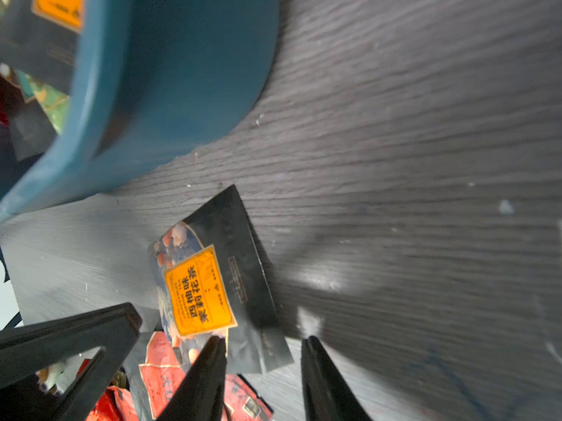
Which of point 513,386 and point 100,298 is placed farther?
point 100,298

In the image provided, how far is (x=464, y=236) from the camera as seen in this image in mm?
71

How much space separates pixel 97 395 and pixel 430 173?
0.572ft

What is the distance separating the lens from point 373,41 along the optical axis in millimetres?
72

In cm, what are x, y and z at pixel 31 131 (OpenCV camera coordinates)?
(-12.6, -3.7, 11.3)

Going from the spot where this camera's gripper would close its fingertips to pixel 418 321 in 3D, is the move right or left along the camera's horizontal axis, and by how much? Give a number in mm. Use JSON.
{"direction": "right", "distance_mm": 50}

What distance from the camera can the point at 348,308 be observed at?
0.306 feet

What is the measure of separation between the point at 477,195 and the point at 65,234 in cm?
34.2

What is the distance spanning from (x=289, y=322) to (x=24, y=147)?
16.0 centimetres

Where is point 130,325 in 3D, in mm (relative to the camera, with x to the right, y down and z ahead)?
(-82, 58, 124)

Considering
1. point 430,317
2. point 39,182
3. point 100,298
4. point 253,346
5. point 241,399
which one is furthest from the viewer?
point 100,298

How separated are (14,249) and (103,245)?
0.397 meters

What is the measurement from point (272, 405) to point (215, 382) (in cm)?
6.2

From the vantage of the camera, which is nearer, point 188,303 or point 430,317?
point 430,317

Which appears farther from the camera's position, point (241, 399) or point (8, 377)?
point (241, 399)

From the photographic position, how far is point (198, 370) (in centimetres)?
7.3

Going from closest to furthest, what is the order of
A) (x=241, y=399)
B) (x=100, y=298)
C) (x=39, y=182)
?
(x=39, y=182) < (x=241, y=399) < (x=100, y=298)

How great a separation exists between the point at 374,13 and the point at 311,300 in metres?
0.096

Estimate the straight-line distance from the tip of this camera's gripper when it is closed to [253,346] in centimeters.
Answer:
2.3

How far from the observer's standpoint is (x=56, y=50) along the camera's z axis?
89 millimetres

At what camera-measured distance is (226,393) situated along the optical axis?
0.136 metres

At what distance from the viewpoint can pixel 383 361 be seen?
0.297 feet

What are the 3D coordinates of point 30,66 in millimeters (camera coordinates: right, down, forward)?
(-105, -56, 93)

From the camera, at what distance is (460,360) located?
77 millimetres

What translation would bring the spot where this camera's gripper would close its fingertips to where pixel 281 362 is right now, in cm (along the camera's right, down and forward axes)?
(0.4, 1.8, 1.9)

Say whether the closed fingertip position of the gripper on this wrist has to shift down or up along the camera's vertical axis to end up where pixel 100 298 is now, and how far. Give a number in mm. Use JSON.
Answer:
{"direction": "down", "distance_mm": 33}

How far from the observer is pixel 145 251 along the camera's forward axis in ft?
0.542
